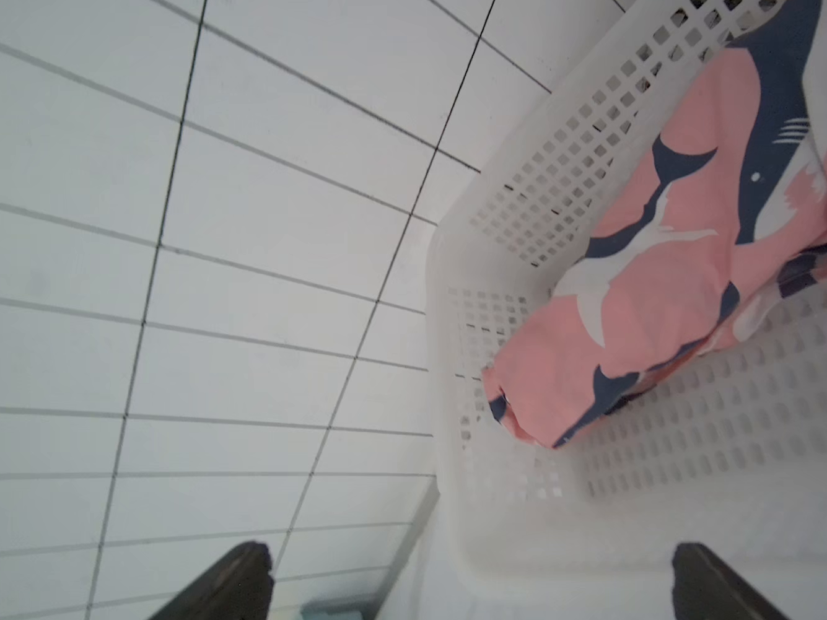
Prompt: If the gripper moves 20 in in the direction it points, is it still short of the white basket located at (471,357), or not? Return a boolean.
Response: false

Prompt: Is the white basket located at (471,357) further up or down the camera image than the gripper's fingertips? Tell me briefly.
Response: The white basket located at (471,357) is further up in the camera image.

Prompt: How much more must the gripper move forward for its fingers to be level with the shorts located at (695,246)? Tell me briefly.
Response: Estimated 6.1 in.

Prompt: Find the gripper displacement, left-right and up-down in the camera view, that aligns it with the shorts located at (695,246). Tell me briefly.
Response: 4.5 in to the right and 1.0 in up, roughly.

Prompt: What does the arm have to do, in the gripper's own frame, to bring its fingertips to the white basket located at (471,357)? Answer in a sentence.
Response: Shift 0.2 in to the left, 3.3 in down and 9.2 in forward.

